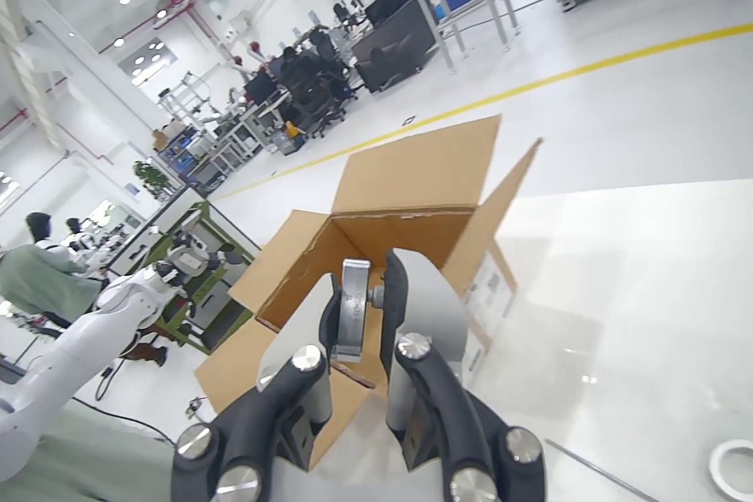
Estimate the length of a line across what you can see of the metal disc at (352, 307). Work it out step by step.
Physical size ≈ 4.1 cm
Opposite edges: (346, 361), (358, 259)
Size in the image = sqrt((358 - 346)^2 + (361 - 259)^2) = 103 px
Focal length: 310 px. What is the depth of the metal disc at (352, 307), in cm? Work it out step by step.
Depth = focal length * physical size / size in the image = 310 * 4.1 / 103 = 12.3 cm
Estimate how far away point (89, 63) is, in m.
4.32
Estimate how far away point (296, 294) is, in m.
0.55
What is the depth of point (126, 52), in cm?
510.1
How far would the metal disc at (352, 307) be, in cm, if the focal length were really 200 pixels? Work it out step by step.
Depth = focal length * physical size / size in the image = 200 * 4.1 / 103 = 8.0 cm
